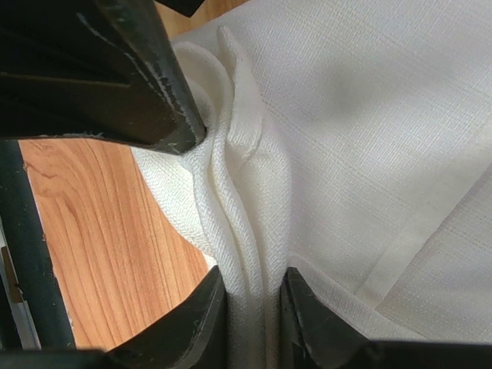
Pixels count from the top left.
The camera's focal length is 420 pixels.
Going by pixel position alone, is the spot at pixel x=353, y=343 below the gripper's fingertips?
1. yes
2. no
1. yes
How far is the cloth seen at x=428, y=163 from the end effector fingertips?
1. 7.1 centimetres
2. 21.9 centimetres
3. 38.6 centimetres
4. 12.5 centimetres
1. 7.1 centimetres
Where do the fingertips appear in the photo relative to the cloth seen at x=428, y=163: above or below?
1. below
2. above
1. below
